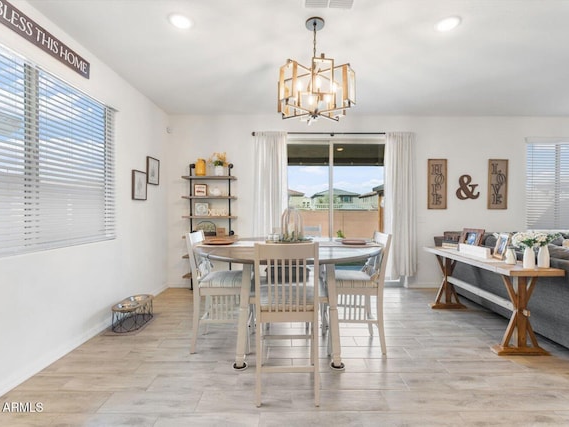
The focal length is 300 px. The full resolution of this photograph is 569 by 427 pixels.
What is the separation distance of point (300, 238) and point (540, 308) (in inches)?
86.1

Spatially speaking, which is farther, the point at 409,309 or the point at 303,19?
the point at 409,309

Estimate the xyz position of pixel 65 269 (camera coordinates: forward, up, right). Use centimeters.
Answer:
(246, -45, -176)

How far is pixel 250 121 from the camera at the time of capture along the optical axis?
4545 mm

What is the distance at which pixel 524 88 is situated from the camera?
11.4 feet

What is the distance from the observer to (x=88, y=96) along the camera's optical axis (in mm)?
2770

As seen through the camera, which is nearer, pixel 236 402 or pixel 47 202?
pixel 236 402

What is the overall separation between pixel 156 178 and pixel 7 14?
2.32 metres

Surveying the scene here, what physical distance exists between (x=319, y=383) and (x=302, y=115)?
1.96 meters

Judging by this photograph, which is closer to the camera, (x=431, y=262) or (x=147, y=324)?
(x=147, y=324)

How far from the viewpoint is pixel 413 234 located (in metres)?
4.43

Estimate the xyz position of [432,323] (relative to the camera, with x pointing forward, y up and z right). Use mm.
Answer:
(3077, -1130, 1523)

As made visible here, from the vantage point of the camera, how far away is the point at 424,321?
3.14 metres

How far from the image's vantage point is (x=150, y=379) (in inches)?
82.2

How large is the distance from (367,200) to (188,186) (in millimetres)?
2762

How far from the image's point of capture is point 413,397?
1.86 meters

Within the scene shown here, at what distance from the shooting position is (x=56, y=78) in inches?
94.7

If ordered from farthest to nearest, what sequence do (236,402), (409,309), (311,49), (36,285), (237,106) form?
(237,106) → (409,309) → (311,49) → (36,285) → (236,402)

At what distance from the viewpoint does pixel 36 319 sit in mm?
2179

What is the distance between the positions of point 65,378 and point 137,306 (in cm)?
93

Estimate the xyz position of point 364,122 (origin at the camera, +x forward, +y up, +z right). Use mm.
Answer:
(4513, 1367, 1204)

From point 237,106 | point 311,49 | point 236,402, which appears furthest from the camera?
point 237,106

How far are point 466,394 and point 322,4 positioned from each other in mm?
2680
